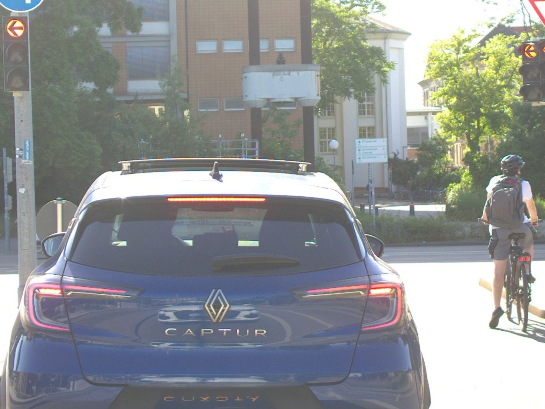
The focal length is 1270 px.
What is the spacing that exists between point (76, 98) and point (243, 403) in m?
49.4

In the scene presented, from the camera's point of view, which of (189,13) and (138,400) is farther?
(189,13)

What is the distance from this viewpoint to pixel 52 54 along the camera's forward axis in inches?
2122

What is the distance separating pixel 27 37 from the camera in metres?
53.9

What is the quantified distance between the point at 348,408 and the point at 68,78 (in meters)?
50.1

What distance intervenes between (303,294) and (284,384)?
35 cm

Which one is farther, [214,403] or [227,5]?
[227,5]

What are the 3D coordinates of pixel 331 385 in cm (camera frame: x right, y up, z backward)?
(23, -68, -485)

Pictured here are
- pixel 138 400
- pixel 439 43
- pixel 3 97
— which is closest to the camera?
pixel 138 400

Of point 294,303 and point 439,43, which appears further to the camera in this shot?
point 439,43

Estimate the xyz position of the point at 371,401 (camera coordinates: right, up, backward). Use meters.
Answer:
(0.39, -0.76, -4.96)

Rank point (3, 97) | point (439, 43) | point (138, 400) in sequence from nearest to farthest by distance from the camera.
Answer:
point (138, 400) < point (3, 97) < point (439, 43)

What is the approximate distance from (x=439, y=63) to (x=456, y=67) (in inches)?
48.2

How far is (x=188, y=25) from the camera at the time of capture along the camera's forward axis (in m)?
79.2

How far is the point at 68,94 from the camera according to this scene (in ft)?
174

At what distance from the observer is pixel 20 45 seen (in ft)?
176

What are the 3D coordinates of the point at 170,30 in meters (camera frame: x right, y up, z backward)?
(-6.42, 10.80, -79.59)

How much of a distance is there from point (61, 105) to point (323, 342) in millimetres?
48633

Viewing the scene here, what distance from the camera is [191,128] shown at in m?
41.0

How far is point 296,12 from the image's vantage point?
7951 cm

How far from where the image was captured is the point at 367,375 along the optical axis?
16.1 ft

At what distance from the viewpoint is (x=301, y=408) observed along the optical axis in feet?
16.1

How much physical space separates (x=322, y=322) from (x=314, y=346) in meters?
0.10
